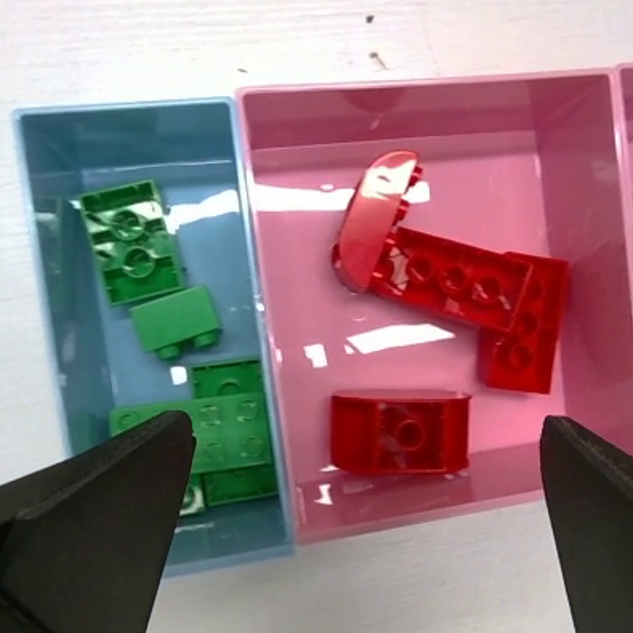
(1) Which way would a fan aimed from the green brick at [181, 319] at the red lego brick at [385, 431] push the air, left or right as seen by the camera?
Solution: right
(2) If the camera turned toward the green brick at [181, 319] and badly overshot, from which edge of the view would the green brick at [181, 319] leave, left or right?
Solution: right
